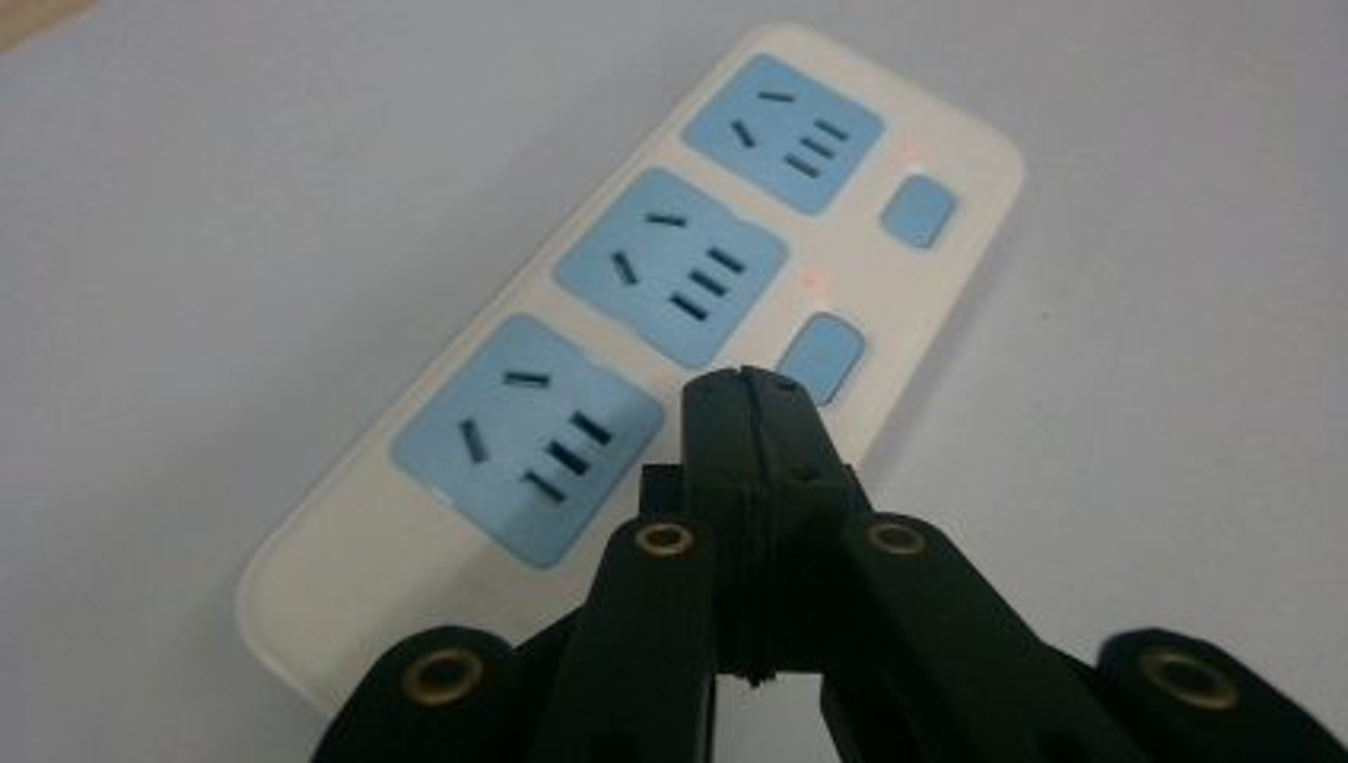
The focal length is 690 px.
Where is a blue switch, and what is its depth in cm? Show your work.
Position in the image: (821, 354)
Edge pixels: (799, 338), (848, 373)
Size in the image = sqrt((848 - 799)^2 + (373 - 338)^2) = 60 px
Real size ≈ 1.1 cm
Depth = focal length * real size / size in the image = 690 * 1.1 / 60 = 12.7 cm
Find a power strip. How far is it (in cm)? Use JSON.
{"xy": [637, 367], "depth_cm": 12.2}
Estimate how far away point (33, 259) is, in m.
0.15
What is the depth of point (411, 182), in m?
0.17
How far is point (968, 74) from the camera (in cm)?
19.9
